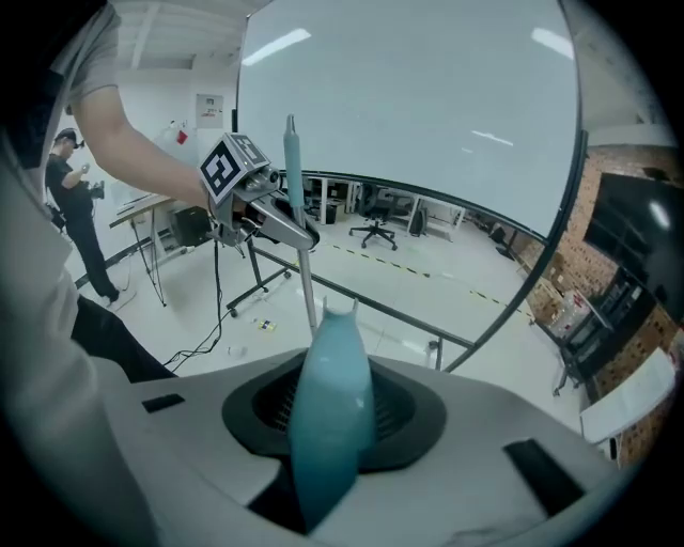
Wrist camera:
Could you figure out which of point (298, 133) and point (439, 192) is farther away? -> point (298, 133)
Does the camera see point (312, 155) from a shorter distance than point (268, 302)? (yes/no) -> yes
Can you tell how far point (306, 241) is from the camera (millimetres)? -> 224mm
